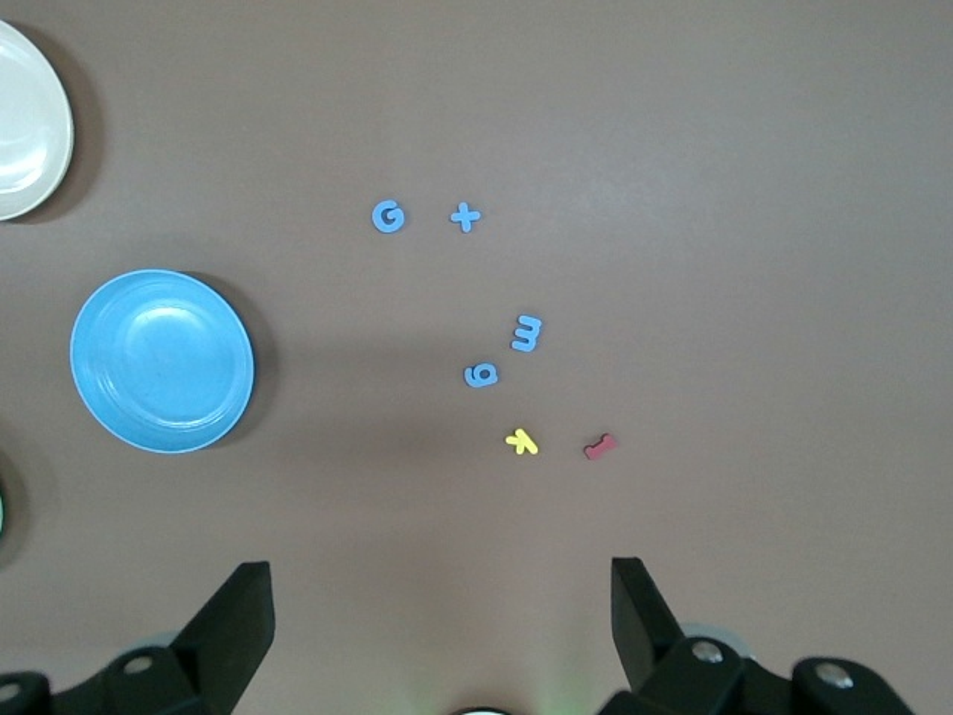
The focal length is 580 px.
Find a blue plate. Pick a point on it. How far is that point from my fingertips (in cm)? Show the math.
Where the fingertips would meet: pixel (441, 569), depth ≈ 16.4 cm
Blue plate: pixel (160, 349), depth ≈ 61.9 cm
Forward = object depth - fingertip depth = 61.9 - 16.4 = 45.5 cm
Right of the fingertips ≈ -33.5 cm
Down from the fingertips ≈ -7.1 cm
Total distance = √(forward² + right² + down²) = √(45.5² + (-33.5)² + (-7.1)²) = 56.9 cm
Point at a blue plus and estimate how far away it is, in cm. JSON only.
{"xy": [465, 216], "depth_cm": 59.2}
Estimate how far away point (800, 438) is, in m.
0.624
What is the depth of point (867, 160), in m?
0.571
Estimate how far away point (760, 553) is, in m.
0.649
